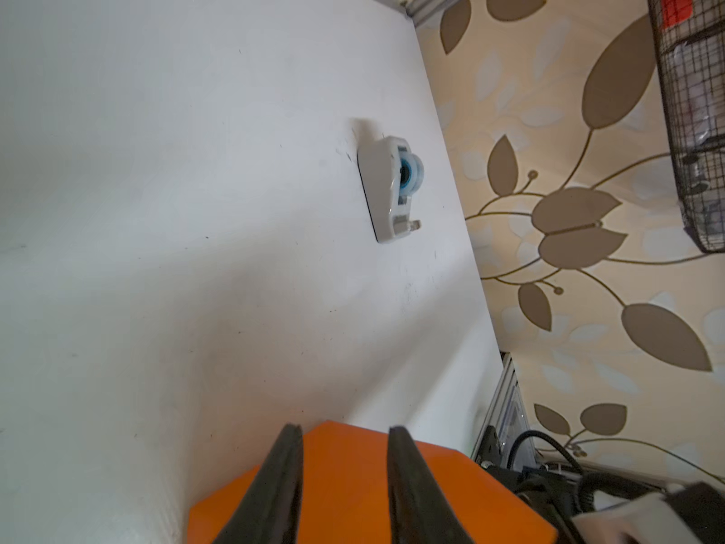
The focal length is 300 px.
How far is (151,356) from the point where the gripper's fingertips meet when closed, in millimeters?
161

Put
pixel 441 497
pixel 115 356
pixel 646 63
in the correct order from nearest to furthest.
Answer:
pixel 441 497 < pixel 115 356 < pixel 646 63

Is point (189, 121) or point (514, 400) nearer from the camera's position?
point (189, 121)

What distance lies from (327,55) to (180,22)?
0.181 metres

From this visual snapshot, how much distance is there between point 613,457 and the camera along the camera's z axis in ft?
2.309

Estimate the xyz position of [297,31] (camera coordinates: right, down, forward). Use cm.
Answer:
(-7.4, -25.2, 33.5)

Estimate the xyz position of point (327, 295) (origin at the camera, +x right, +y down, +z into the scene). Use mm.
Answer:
(-37, 23, 313)

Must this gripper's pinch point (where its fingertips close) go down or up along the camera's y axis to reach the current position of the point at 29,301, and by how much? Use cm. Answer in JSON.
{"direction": "up", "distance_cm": 3.7}

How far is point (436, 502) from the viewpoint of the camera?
0.066m

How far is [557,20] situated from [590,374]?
25.23 inches

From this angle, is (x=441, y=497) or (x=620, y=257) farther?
(x=620, y=257)

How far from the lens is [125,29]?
20.1 cm

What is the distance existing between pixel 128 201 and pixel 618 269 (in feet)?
2.454

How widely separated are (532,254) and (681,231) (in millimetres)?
217

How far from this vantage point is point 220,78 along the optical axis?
9.96 inches

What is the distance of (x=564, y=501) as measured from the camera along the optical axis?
0.685 feet

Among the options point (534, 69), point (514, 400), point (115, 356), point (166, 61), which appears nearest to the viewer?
point (115, 356)

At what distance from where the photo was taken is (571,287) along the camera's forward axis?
25.31 inches

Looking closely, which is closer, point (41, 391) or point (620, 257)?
point (41, 391)

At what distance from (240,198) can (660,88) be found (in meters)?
0.590

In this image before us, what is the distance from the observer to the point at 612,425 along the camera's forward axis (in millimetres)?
686

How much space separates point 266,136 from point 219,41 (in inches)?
3.18

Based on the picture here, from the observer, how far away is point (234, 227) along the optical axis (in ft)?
0.799

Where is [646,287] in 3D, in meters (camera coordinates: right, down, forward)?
(0.514, 0.026, 0.576)

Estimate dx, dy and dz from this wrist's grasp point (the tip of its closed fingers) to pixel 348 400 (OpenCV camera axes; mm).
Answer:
(-10, 75, 223)

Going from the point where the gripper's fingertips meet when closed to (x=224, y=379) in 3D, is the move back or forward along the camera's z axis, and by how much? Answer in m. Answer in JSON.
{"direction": "forward", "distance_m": 0.128}

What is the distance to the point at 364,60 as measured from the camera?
432 millimetres
